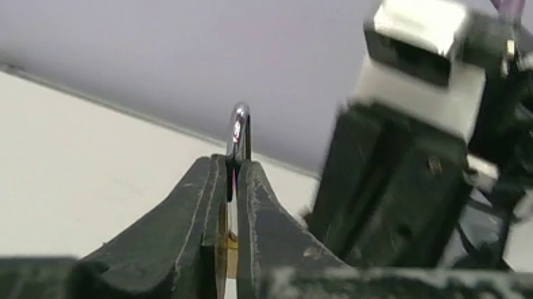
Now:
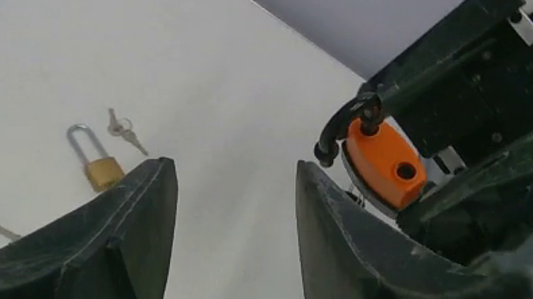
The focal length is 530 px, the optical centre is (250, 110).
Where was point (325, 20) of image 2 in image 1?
[282, 134]
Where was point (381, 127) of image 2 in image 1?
moved
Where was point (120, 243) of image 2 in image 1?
on the gripper
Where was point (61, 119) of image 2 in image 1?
out of view
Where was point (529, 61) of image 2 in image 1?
moved
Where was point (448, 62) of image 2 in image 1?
moved
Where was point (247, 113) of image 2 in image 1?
hidden
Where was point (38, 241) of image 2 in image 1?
on the gripper
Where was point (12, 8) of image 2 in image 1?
out of view
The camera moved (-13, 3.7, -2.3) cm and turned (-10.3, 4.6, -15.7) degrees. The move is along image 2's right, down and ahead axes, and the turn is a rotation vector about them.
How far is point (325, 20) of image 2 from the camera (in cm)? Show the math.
Same point in image 1: (282, 134)
Lens distortion: small
Without the rotation = (282, 134) rotated by (10.3, -4.6, 15.7) degrees = (245, 41)
Parallax in x = 245 - 325 = -80 px
Pixels from centre = 245 - 250 = -5 px
Depth = (focal length · move right - pixels from centre · move ahead) / parallax = (530 · (-13) - (-5) · (-2.3)) / (-80) = (-6890 - 11.5) / (-80) = -6901.5 / (-80) = 86.3 cm
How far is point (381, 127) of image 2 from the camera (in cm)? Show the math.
Same point in image 1: it moved, so can't triangulate
Depth ≈ 24.7 cm
